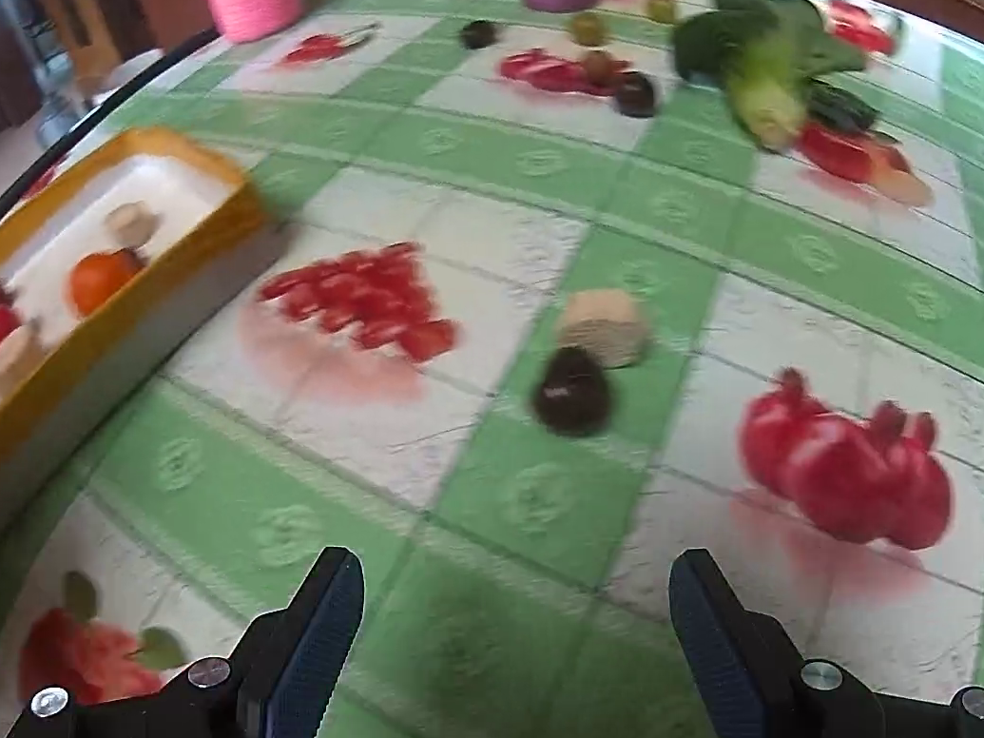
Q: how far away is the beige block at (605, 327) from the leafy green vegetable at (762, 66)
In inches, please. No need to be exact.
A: 8 in or so.
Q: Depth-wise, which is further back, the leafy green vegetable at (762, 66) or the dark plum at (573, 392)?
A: The farther one is the leafy green vegetable.
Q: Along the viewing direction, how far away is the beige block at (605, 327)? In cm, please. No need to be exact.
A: Estimated at 18 cm.
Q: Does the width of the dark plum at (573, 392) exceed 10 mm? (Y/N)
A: Y
